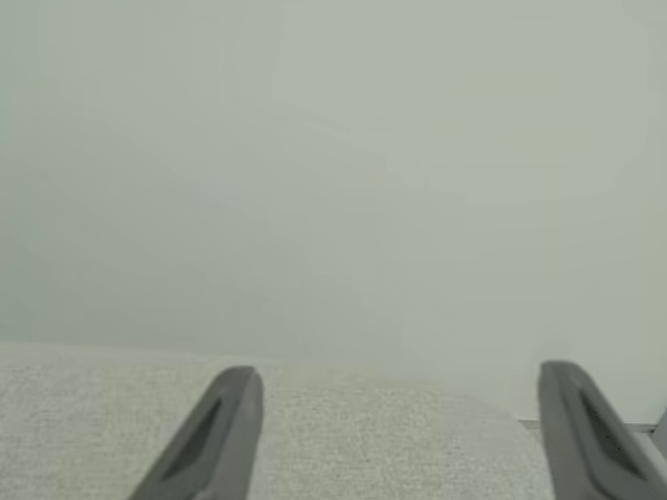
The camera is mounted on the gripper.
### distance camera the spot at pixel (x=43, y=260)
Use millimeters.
~650 millimeters

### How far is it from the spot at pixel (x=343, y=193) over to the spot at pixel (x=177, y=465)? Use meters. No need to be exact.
~0.60 meters

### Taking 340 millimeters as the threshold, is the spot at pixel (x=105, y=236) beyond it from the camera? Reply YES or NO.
YES

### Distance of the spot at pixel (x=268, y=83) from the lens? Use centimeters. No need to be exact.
~62 centimeters

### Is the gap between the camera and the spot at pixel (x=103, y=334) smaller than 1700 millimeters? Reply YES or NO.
YES

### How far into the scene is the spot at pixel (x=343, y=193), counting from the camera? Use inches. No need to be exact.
~27 inches

